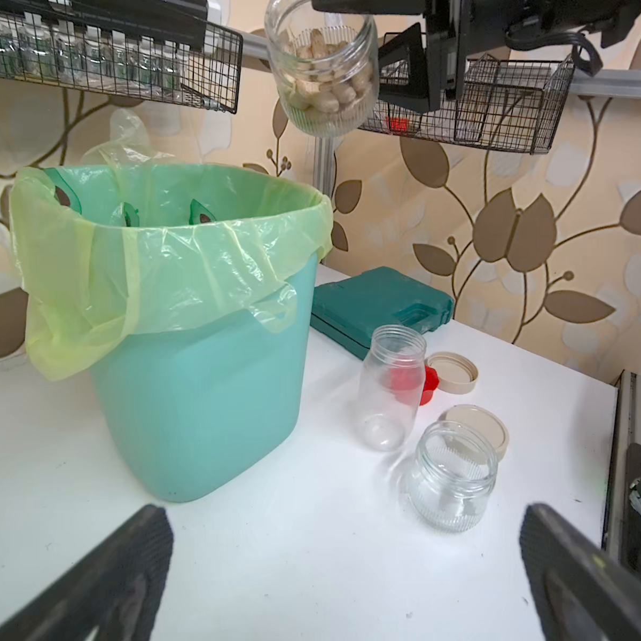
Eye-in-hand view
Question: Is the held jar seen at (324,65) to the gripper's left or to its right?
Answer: The held jar seen at (324,65)? left.

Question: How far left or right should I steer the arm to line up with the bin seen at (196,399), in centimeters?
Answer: From here, 12.1 centimeters to the left.

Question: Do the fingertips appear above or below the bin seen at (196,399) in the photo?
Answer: The fingertips appear below the bin seen at (196,399) in the photo.

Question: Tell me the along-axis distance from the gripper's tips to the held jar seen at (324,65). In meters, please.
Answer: Roughly 0.244 meters.

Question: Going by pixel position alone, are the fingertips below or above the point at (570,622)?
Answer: The fingertips appear above the point at (570,622) in the shot.

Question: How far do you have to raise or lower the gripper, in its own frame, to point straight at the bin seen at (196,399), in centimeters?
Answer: The gripper's vertical error to the bin seen at (196,399), expressed in its own frame, is 9.6 centimeters down.

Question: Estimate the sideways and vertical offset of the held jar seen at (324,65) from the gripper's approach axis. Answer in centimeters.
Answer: Go 1.6 centimeters to the left and 12.4 centimeters up.

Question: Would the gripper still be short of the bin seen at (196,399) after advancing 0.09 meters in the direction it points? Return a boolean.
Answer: true

